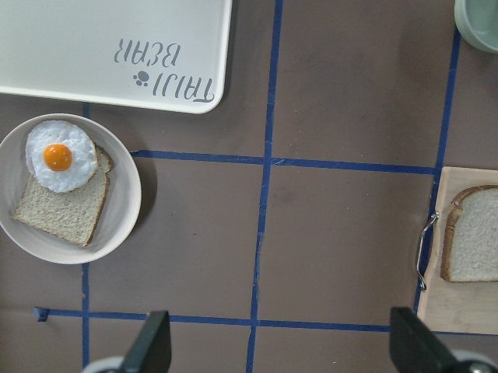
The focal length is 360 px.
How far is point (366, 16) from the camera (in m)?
0.465
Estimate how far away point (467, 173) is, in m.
0.488
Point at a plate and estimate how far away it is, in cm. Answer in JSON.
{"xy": [121, 207], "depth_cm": 49.6}
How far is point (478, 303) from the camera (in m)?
0.517
